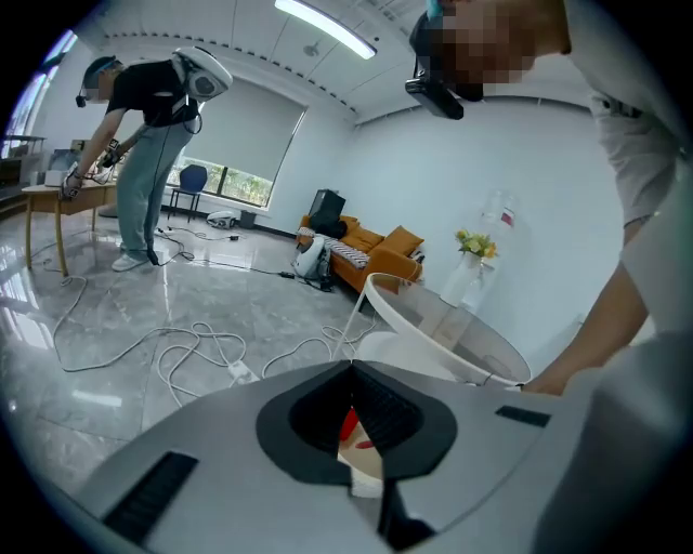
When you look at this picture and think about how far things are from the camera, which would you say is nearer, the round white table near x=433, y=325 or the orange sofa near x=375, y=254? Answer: the round white table
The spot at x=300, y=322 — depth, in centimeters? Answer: Around 88.0 centimeters.
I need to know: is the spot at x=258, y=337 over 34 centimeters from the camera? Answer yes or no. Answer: Yes
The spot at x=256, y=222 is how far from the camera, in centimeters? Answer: 263.1 centimeters, roughly.
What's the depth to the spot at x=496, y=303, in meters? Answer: Close to 1.042 meters.
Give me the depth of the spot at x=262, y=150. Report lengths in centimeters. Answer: 221.3 centimeters or so.
